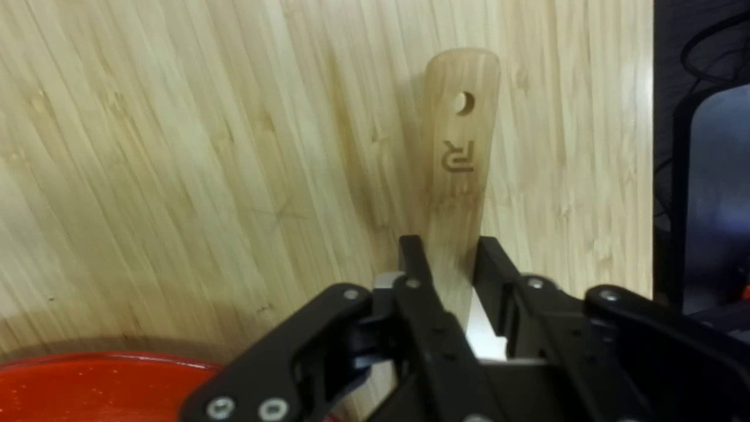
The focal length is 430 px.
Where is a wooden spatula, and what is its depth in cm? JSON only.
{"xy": [462, 74], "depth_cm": 13.3}
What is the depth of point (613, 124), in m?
0.184
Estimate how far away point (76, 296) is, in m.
0.174
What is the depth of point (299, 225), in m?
0.178
